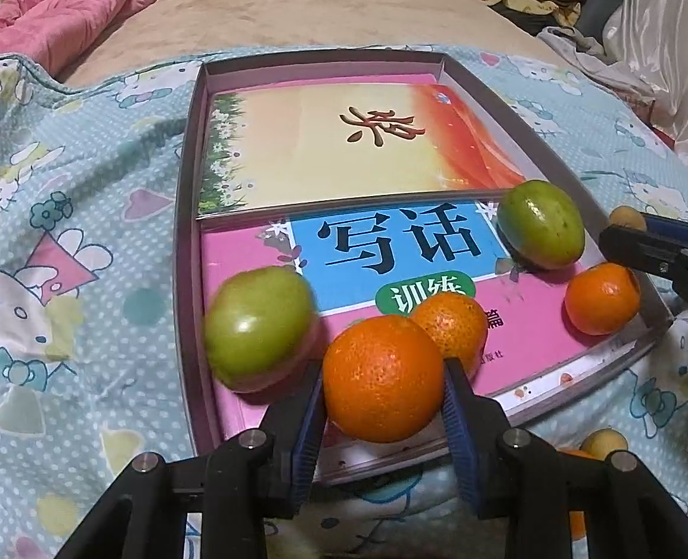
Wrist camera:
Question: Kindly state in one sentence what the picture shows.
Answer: The picture shows a black gripper grasping an orange citrus fruit at the edge of a tray of green and orange fruits, set on a light blue cartoon-patterned fabric.

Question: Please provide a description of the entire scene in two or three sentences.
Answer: A black two-fingered gripper holds an orange citrus fruit over the near edge of a shallow, grey-rimmed tray, which contains green and orange fruits and has printed material with Chinese characters lying in it. The tray rests on a light blue, polka-dotted fabric decorated with cartoon characters and hearts. Part of another black device is visible at the right, and pink fabric lies in the upper left corner.

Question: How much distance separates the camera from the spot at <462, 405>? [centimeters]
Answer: about 8.9 cm

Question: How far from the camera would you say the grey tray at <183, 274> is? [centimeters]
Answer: about 14.4 cm

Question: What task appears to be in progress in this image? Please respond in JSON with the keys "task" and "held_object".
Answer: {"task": "picking up or placing fruit at a shallow tray", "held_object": "orange citrus fruit"}

